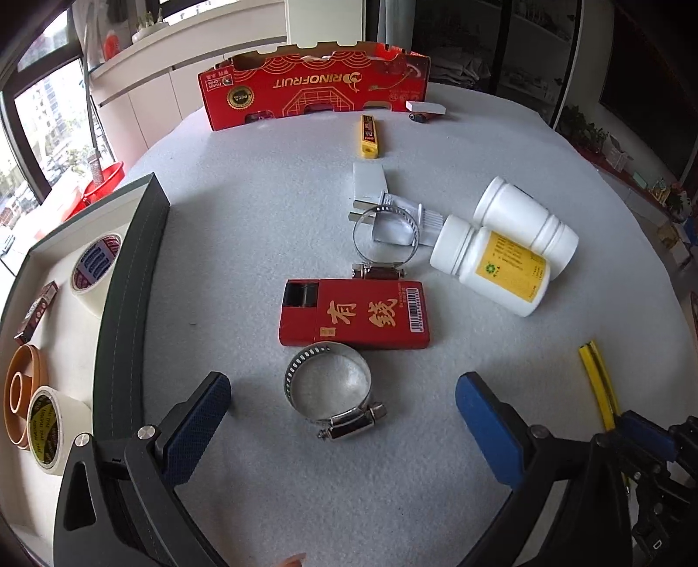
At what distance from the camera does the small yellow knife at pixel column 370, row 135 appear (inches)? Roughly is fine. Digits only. 9
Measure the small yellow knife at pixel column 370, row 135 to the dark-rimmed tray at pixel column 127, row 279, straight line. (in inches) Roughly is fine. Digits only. 9
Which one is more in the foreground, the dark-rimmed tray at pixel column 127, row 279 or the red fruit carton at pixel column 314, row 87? dark-rimmed tray
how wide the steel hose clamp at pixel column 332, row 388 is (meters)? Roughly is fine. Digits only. 0.04
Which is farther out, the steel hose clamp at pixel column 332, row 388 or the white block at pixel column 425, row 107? white block
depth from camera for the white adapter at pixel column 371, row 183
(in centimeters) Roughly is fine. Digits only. 17
